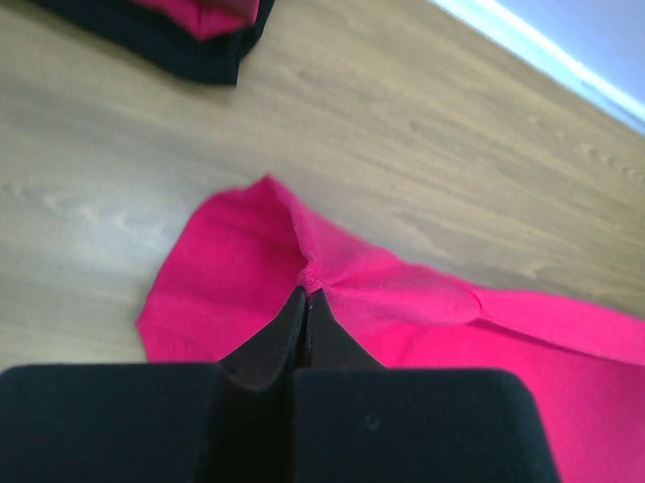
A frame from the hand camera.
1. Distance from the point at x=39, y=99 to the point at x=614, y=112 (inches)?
24.6
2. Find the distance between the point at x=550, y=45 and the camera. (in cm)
46.3
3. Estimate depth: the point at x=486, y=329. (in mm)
408
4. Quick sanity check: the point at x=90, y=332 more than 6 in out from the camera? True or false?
true
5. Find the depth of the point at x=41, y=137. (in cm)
27.3
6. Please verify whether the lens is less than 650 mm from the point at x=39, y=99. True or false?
true
